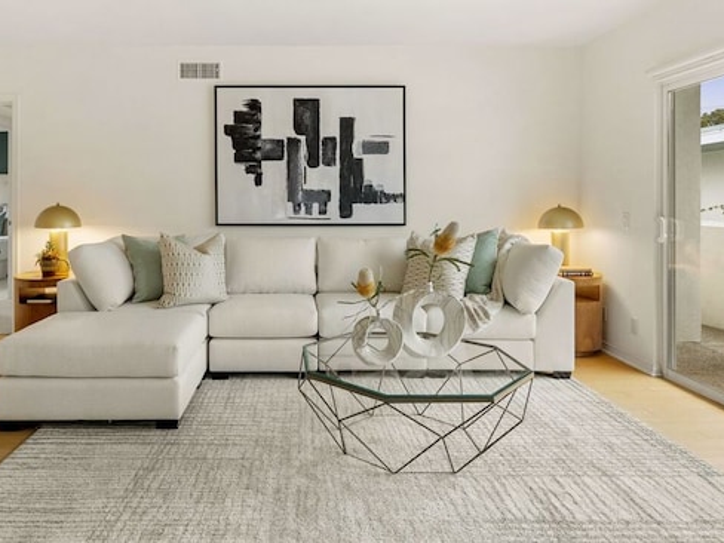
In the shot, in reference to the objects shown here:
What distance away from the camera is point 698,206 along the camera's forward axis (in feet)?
11.9

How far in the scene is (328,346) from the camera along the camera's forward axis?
290 cm

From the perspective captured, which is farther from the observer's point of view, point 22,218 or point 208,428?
point 22,218

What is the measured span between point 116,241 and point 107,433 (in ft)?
6.49

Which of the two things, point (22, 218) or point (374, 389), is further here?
point (22, 218)

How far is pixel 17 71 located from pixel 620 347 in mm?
5203

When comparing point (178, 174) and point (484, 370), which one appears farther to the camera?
point (178, 174)

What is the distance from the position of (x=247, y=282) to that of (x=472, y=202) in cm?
202

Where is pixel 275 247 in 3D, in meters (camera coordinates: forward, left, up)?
(4.51, 0.65, 0.18)

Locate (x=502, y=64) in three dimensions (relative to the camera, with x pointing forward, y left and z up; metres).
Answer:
(5.07, -1.16, 1.71)

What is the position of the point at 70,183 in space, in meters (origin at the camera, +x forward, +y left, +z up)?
(4.92, 2.40, 0.73)

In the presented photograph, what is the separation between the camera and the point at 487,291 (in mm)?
4117

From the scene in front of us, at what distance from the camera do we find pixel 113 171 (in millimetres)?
4942

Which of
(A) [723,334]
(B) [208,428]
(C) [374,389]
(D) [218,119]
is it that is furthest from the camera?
(D) [218,119]

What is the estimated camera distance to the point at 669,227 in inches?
155

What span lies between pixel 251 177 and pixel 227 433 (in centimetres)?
263

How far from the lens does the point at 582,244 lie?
16.7 ft

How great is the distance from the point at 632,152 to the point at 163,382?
11.4 ft

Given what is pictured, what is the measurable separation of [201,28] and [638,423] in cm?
388

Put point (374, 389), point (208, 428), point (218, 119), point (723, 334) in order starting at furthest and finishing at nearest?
point (218, 119) > point (723, 334) > point (208, 428) > point (374, 389)

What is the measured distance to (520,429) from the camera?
2.93m

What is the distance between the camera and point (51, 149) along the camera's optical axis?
16.1 ft

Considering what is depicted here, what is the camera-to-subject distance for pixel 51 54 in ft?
16.0
